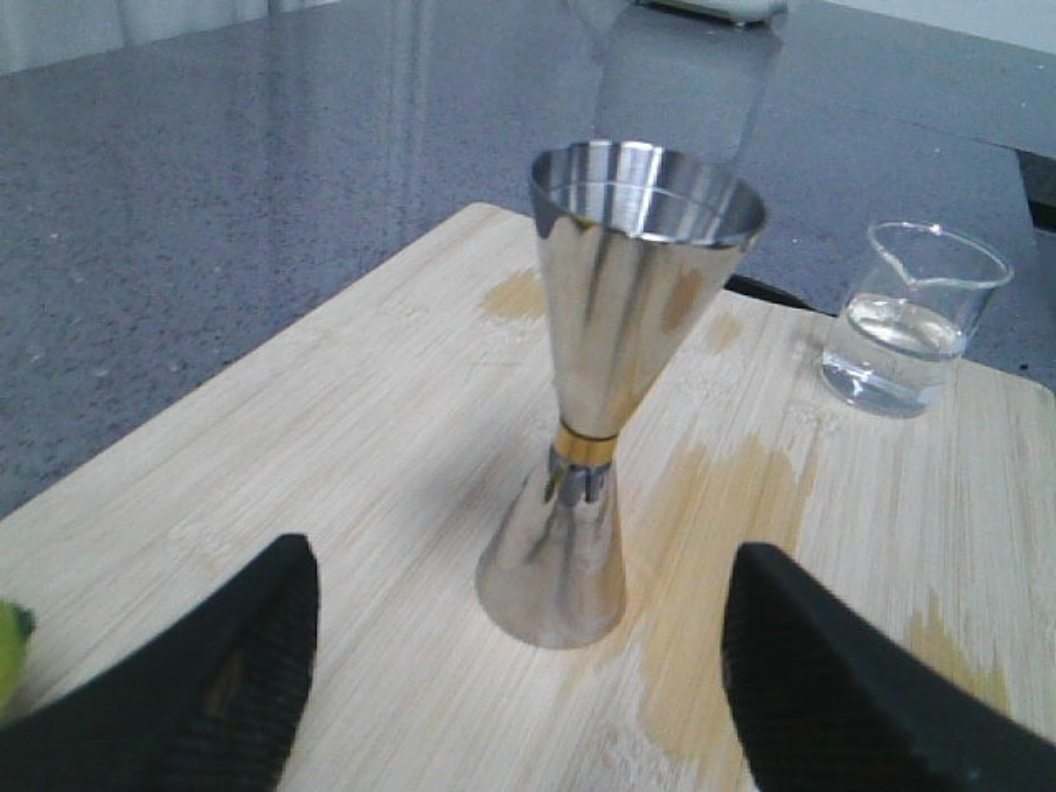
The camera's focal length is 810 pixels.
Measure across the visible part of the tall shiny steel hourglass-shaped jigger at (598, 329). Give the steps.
Real size ≈ 12.4 cm
Endpoints: (494, 619), (663, 150)
Size in pixels = √((663 - 494)² + (619 - 150)²) = 499 px
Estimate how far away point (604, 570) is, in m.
0.212
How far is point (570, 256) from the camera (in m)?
0.155
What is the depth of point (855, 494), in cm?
27.4
